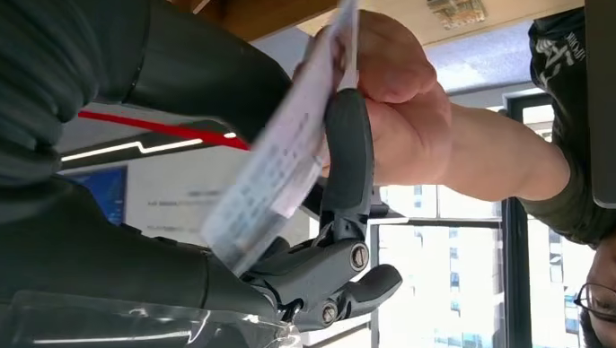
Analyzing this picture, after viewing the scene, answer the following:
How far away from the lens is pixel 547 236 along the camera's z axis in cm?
274.1

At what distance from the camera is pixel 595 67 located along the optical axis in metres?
0.17

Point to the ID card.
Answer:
(286, 148)

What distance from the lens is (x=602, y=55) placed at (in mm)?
166

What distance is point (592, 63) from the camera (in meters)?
0.17

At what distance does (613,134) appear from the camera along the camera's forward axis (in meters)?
0.16
